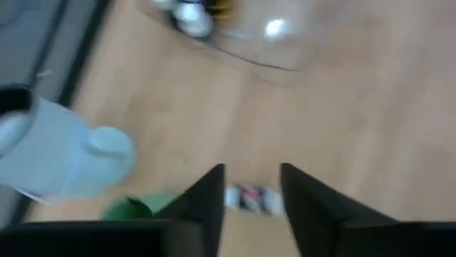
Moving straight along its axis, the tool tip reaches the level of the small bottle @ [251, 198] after 7.3 in.
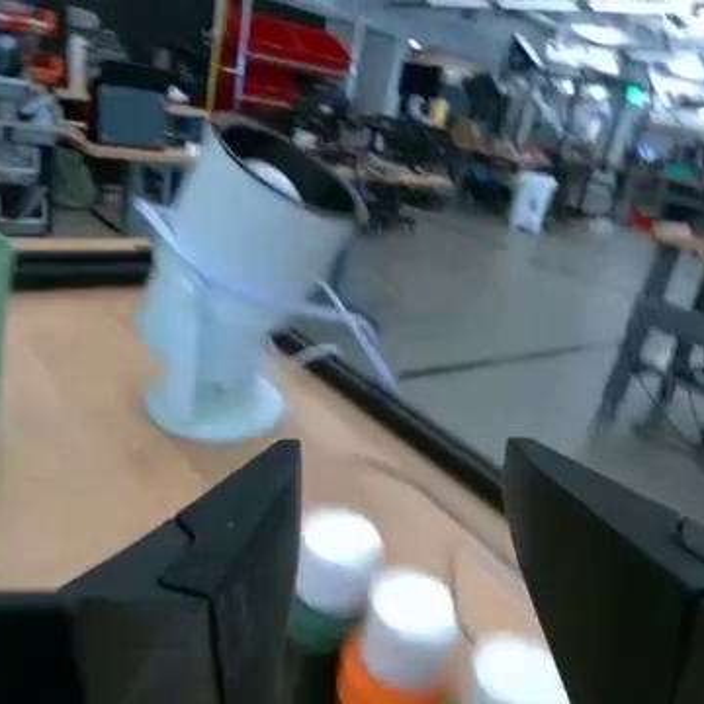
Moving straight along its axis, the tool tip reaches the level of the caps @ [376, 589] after 2.2 in.
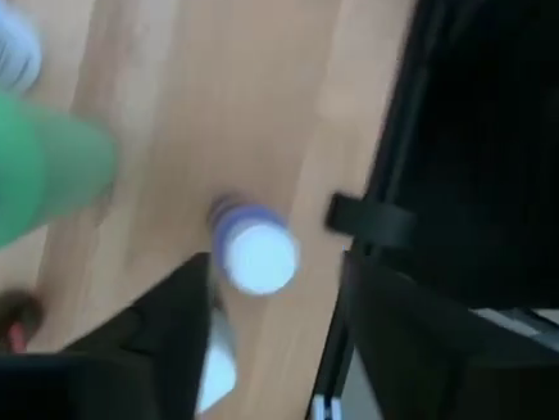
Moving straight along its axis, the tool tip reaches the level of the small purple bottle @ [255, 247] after 1.7 in.
